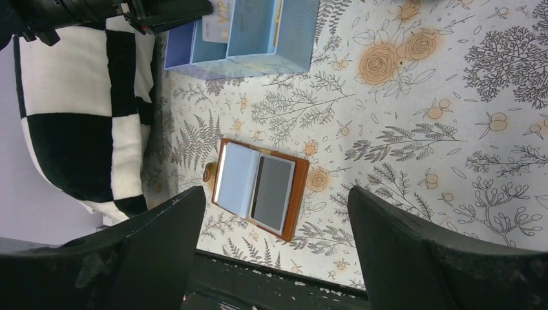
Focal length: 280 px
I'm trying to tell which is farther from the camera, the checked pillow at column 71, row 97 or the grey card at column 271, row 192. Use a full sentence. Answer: From the camera's viewpoint, the farther of the checked pillow at column 71, row 97 and the grey card at column 271, row 192 is the checked pillow.
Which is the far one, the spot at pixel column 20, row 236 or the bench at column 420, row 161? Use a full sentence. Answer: Seen from the camera, of the spot at pixel column 20, row 236 and the bench at column 420, row 161 the further one is the spot at pixel column 20, row 236.
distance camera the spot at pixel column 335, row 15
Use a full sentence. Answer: The depth of the spot at pixel column 335, row 15 is 32.1 cm.
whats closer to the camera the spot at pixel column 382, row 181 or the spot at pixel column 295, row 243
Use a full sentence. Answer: Between the spot at pixel column 382, row 181 and the spot at pixel column 295, row 243, the one closer to the camera is the spot at pixel column 382, row 181.
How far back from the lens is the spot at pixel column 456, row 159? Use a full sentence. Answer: The spot at pixel column 456, row 159 is at a depth of 24.1 cm.
